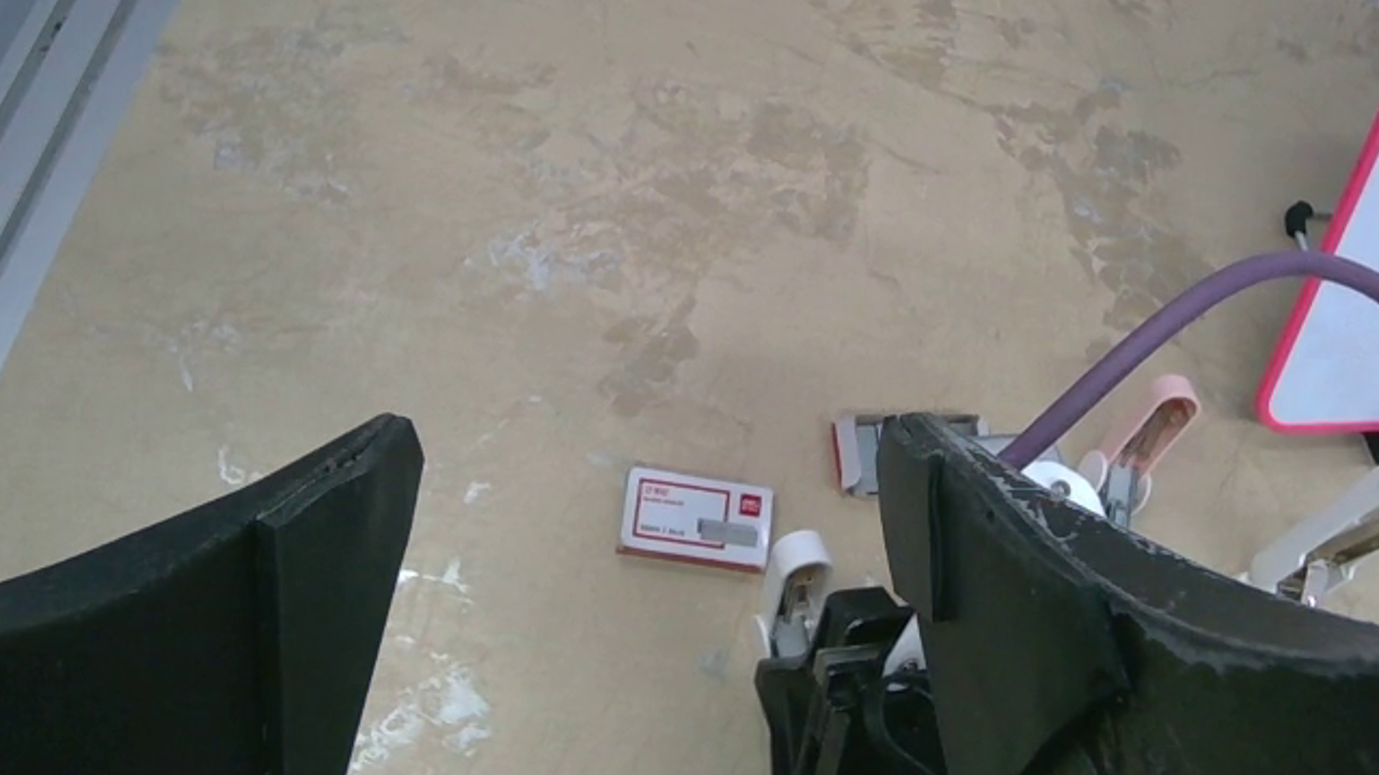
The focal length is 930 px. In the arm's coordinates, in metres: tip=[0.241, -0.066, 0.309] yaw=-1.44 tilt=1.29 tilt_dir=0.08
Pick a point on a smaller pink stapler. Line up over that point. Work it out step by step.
Smaller pink stapler: at (1116, 465)
Where the gripper would land: (571, 623)
Error right in the image ≈ 0.266 m
Error up in the image ≈ 0.078 m
Image right, in the arm's axes = (cos(yaw), sin(yaw)) = (cos(-1.44), sin(-1.44)) = (0.130, -0.991)
Image up, in the arm's axes = (-sin(yaw), cos(yaw)) = (0.991, 0.130)
Move = error right × image right + error up × image up = 0.266 × (0.130, -0.991) + 0.078 × (0.991, 0.130) = (0.112, -0.253) m
Goal = tip + move = (0.241, -0.066) + (0.112, -0.253) = (0.353, -0.319) m
Length of the move = √(0.112² + (-0.253)²) = 0.277 m
Lined up before the move (within 0.02 m)? 0.277 ≥ 0.02, so no
